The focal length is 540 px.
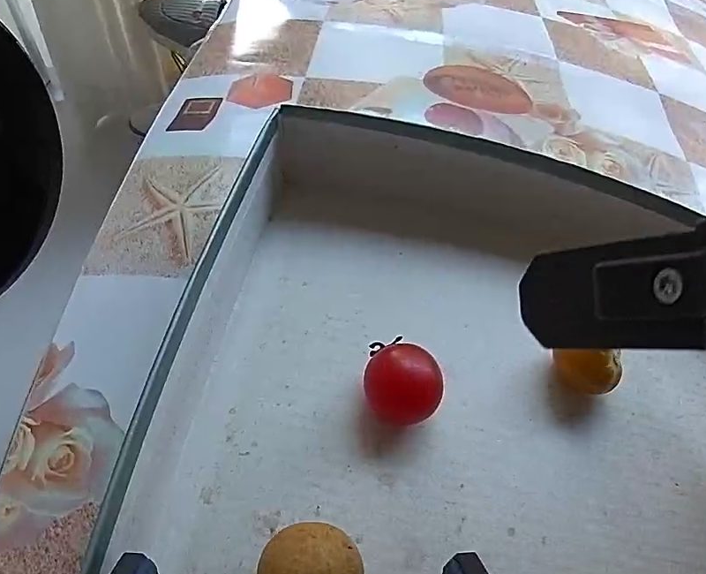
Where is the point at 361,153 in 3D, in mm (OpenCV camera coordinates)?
(4, -48, 190)

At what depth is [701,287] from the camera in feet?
0.228

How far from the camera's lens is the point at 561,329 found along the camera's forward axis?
100 mm

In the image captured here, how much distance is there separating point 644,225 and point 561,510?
4.29 inches

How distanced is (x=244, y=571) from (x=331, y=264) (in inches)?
4.02

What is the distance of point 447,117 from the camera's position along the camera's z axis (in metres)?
0.239

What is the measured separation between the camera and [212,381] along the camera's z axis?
0.515ft

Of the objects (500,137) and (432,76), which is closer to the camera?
(500,137)

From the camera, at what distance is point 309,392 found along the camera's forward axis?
0.156 m

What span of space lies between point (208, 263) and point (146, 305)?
43 millimetres

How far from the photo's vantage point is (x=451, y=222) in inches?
7.79

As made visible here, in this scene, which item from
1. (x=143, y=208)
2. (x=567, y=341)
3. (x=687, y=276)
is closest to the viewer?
(x=687, y=276)

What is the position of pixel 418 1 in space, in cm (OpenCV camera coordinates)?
(4.4, -18.5, 31.3)

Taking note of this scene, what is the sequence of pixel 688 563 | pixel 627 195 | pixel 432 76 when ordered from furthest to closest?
1. pixel 432 76
2. pixel 627 195
3. pixel 688 563

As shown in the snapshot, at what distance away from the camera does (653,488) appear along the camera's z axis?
0.144 meters

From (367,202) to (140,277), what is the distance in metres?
0.086

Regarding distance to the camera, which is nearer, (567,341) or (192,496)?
(567,341)

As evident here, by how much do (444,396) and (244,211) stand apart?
82mm

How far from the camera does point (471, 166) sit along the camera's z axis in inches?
7.31

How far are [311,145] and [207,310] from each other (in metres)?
0.075

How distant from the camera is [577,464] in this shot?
14.7 cm

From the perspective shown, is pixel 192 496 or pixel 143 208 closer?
pixel 192 496

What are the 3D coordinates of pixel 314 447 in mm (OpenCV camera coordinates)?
(-10, 44, 146)
